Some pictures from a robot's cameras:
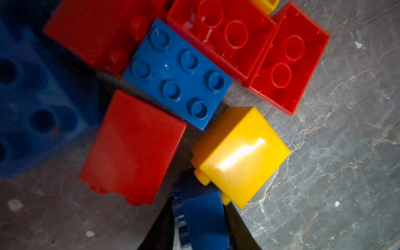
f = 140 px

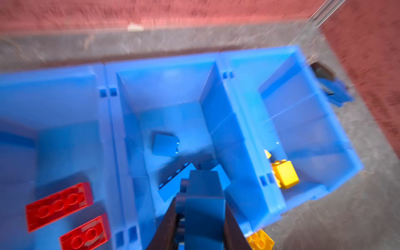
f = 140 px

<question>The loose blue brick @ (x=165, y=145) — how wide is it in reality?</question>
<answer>4.2 cm</answer>
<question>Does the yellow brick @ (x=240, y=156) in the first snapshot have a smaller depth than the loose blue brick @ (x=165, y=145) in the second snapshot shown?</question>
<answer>Yes</answer>
